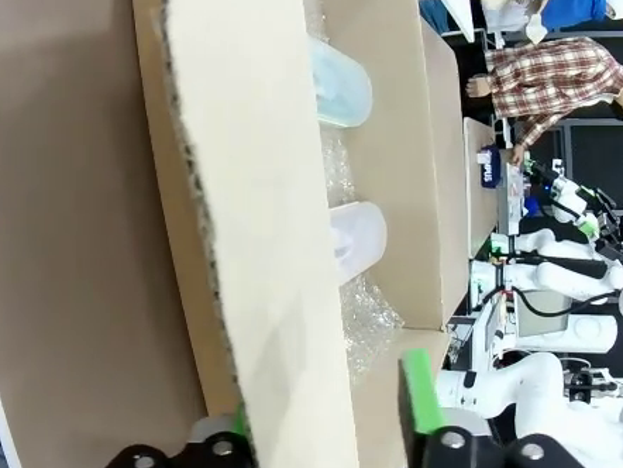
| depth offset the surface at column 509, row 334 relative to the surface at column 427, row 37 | 2.236 m |
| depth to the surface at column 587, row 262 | 2.586 m |
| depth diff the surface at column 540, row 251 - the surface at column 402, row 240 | 2.232 m |
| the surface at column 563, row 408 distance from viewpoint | 1.014 m |
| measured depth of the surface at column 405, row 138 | 0.474 m |
